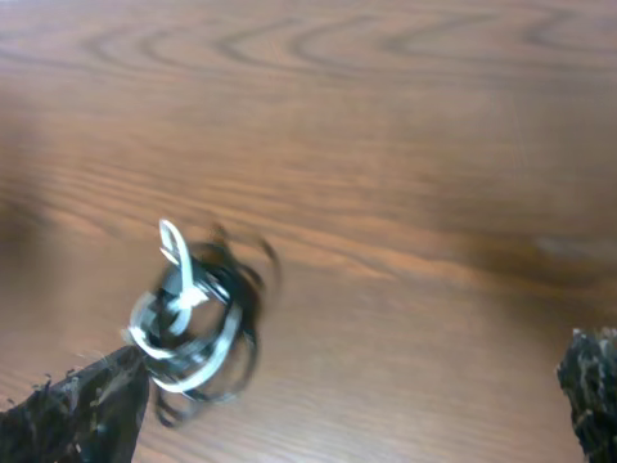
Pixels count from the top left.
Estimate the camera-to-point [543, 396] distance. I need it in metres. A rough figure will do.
Around 0.26 m.
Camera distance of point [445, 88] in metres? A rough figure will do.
The depth is 0.38 m.
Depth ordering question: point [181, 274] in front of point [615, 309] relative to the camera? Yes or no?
No.
